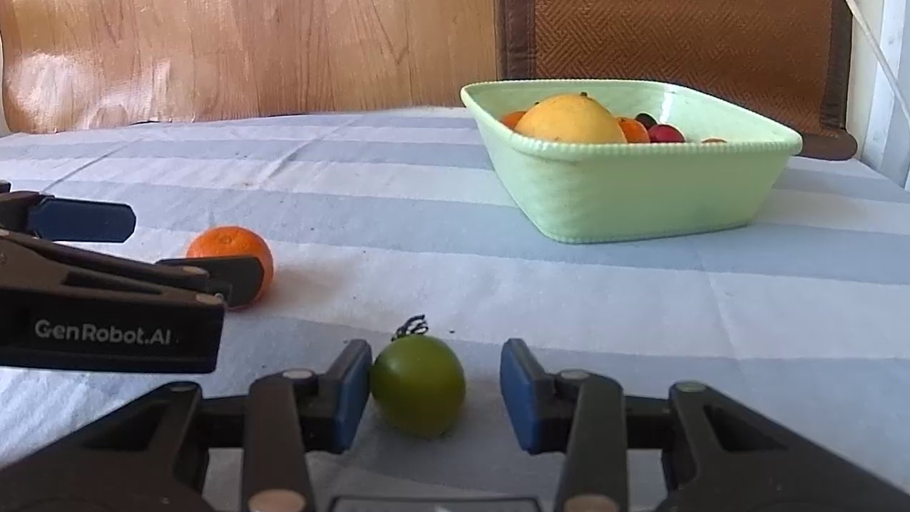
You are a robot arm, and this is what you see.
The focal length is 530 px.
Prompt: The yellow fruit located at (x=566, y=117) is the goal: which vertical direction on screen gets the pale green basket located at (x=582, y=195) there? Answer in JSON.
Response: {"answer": "up"}

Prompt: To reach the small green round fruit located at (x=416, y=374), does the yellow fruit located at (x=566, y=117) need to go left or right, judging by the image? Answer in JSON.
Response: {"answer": "left"}

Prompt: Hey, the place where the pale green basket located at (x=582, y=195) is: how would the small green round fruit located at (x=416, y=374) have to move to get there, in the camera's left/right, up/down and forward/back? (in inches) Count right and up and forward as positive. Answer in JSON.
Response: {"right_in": 2.8, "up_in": 2.1, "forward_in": 3.5}

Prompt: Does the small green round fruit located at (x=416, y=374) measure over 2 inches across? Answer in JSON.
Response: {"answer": false}

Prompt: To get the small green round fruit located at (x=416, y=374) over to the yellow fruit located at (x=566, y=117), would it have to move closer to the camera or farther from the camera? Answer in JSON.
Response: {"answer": "farther"}

